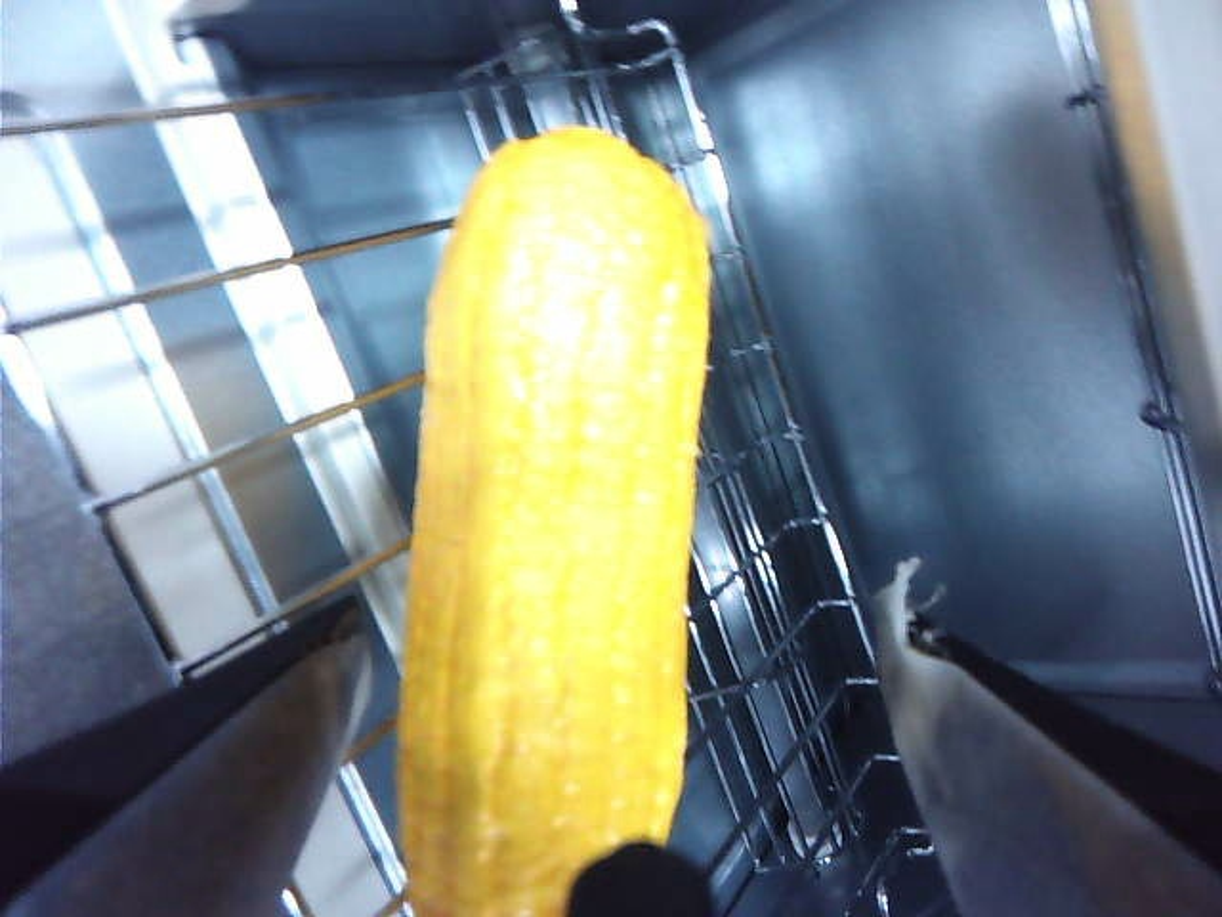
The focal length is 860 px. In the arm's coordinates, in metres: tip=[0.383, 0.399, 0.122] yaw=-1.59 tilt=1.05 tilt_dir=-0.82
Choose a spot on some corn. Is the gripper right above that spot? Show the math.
Corn: at (566, 342)
Where the gripper would land: (625, 622)
Gap right in the picture ≈ -0.027 m
Gap up in the picture ≈ 0.034 m
Picture right, in the arm's axes = (cos(yaw), sin(yaw)) = (cos(-1.59), sin(-1.59)) = (-0.019, -1.000)
Picture up, in the arm's axes = (-sin(yaw), cos(yaw)) = (1.000, -0.019)
Move = gap right * picture right + gap up * picture up = -0.027 * (-0.019, -1.000) + 0.034 * (1.000, -0.019) = (0.035, 0.026) m
Target = tip + move = (0.383, 0.399) + (0.035, 0.026) = (0.418, 0.425) m
Distance to move = sqrt(0.035^2 + 0.026^2) = 0.044 m
Lined up (within 0.02 m)? 0.044 >= 0.02, so no
